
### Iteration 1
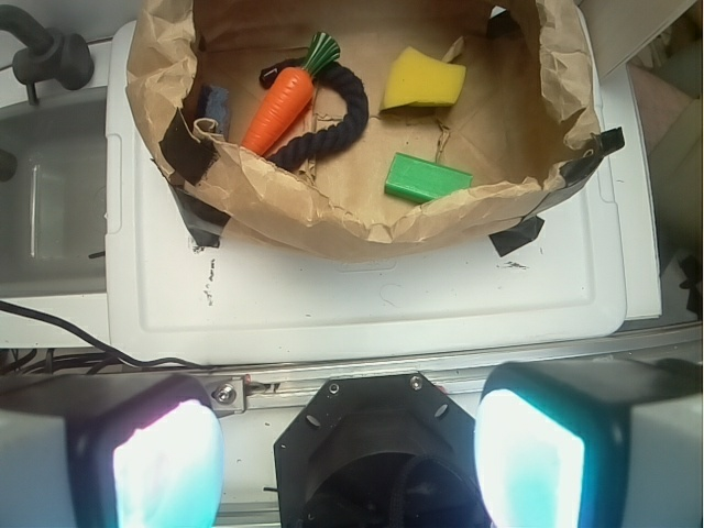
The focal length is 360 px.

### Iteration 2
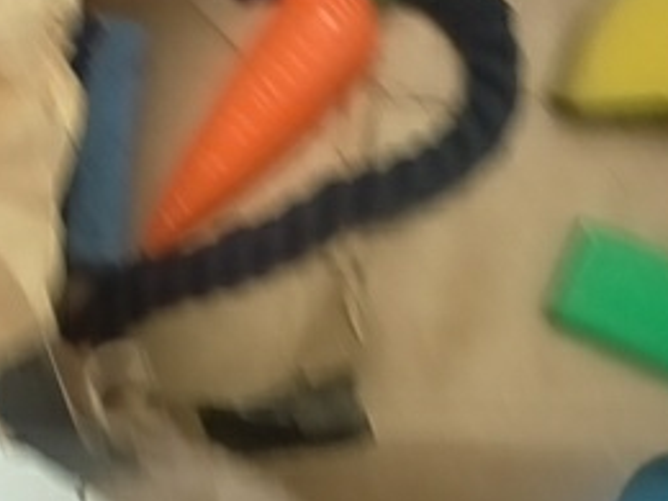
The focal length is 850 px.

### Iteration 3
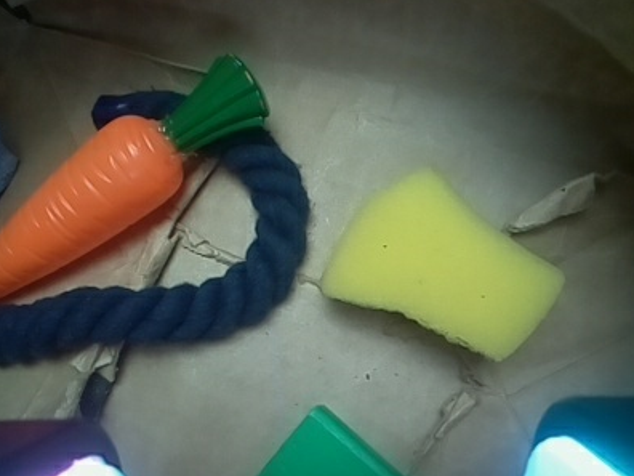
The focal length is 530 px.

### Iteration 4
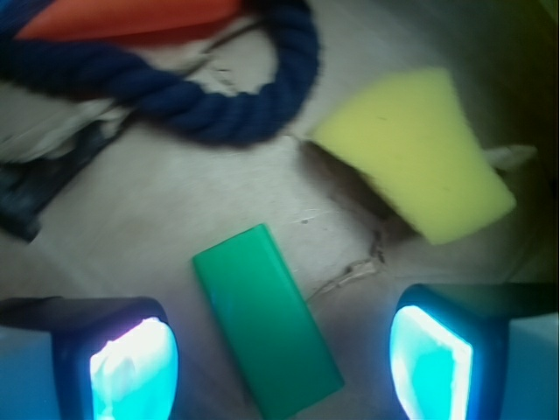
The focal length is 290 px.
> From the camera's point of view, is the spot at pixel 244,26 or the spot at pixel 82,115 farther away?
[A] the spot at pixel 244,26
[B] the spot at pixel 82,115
[A] the spot at pixel 244,26
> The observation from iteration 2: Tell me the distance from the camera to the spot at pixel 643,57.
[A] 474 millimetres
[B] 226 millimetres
[B] 226 millimetres
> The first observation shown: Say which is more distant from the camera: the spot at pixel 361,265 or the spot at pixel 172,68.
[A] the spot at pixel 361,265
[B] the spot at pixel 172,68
[A] the spot at pixel 361,265
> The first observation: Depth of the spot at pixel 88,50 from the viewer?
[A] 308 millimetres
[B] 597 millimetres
[A] 308 millimetres
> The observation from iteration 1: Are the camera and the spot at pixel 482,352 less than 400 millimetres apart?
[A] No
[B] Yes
[B] Yes
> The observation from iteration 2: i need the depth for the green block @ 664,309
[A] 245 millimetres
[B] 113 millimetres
[A] 245 millimetres
